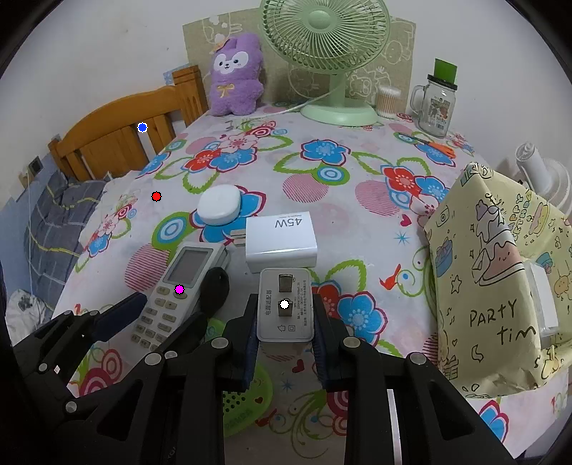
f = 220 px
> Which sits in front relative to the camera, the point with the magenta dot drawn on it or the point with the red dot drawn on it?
The closer one is the point with the magenta dot drawn on it.
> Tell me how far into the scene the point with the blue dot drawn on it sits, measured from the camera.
I'd say 55.7 cm.
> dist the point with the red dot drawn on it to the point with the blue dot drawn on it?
Close to 53.8 cm.
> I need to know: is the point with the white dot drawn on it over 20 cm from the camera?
No
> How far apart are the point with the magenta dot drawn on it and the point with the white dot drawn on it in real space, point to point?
About 9.1 cm, straight-line.
